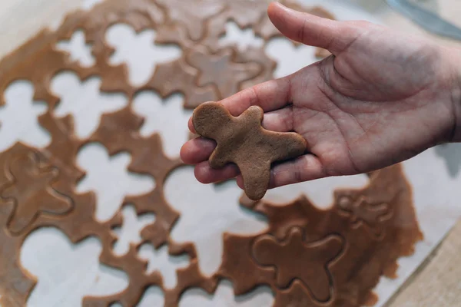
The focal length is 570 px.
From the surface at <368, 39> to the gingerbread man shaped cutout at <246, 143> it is 99 mm.
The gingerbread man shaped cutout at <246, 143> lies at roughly 361 mm from the camera.
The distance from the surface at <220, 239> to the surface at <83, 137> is 134 mm.
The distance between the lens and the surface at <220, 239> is 421 mm.
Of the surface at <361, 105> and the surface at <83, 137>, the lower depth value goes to the surface at <361, 105>.
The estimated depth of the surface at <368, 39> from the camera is 352 mm.
